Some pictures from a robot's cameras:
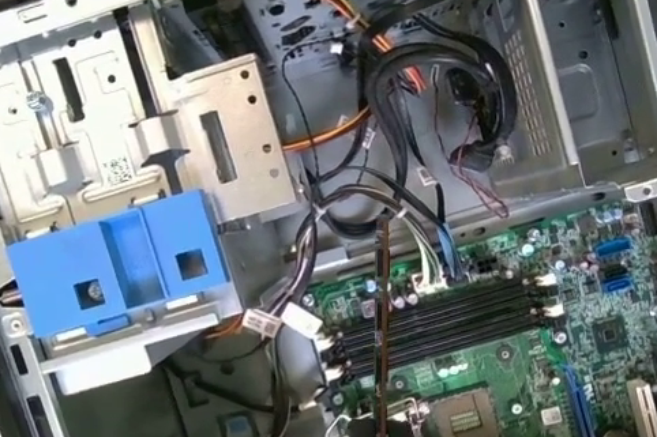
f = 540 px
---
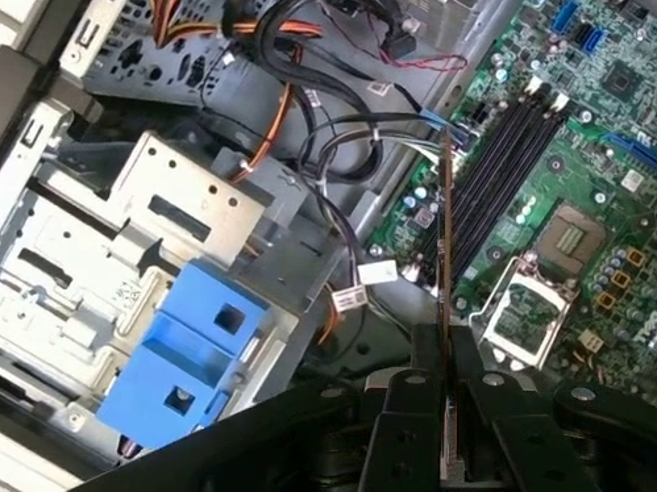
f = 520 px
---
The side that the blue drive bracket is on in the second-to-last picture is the left.
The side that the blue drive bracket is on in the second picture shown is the left.
